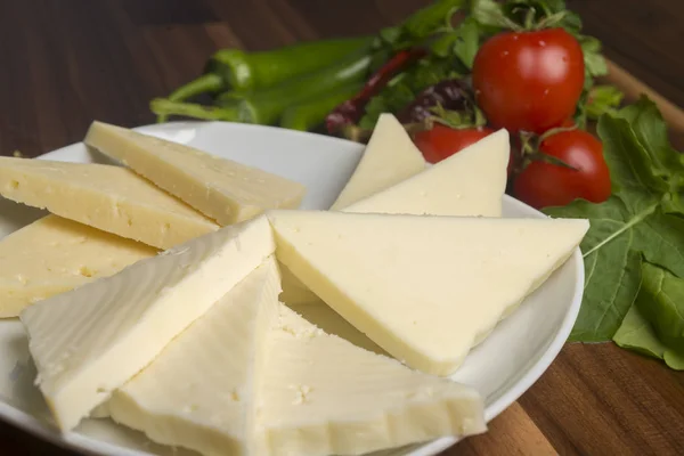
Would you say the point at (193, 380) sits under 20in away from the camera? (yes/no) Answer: Yes
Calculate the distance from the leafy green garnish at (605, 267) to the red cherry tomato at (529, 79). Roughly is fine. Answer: About 3in
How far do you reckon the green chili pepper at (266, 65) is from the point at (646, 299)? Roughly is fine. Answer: About 9in
